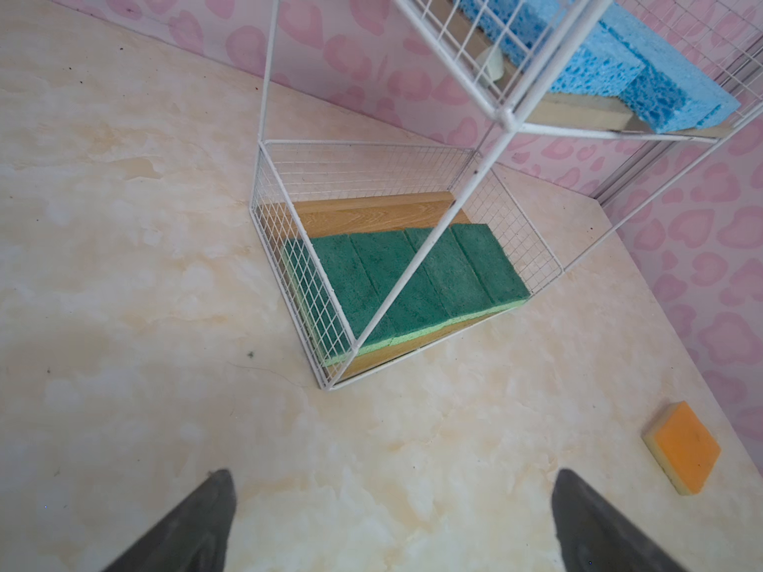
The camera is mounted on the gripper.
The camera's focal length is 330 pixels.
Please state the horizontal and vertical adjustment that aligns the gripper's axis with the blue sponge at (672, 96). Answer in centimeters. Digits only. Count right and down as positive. 12.4, -9.6
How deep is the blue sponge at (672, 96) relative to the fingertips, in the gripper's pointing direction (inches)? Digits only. 4.0
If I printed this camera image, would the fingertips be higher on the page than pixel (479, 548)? yes
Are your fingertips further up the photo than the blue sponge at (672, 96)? no
